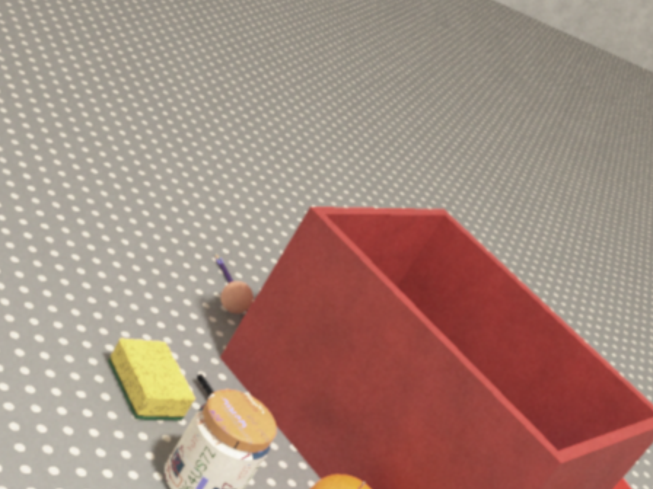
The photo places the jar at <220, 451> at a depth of 0.99 m.
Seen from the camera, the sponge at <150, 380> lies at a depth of 1.10 m.
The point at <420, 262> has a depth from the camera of 1.38 m.
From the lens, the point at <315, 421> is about 1.17 m away.
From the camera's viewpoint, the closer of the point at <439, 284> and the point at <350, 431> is the point at <350, 431>.
